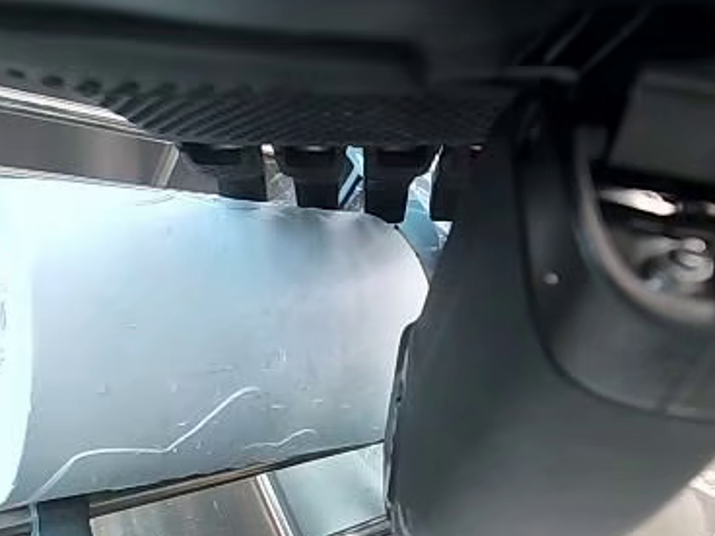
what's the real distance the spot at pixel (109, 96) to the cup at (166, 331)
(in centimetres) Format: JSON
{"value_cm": 4.2}
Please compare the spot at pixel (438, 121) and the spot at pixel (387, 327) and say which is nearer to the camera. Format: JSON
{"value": "spot at pixel (438, 121)"}
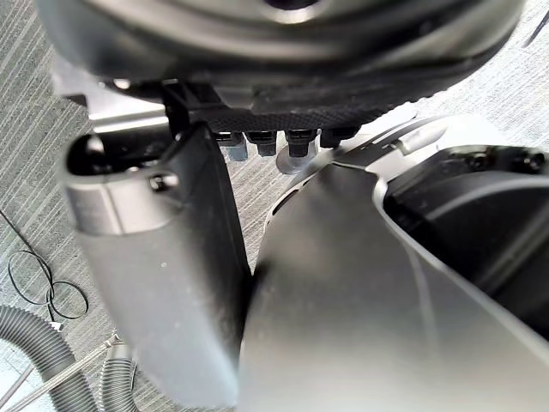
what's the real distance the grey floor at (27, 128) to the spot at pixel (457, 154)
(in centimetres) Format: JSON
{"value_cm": 104.5}
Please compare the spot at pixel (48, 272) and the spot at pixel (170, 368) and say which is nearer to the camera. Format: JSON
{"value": "spot at pixel (170, 368)"}
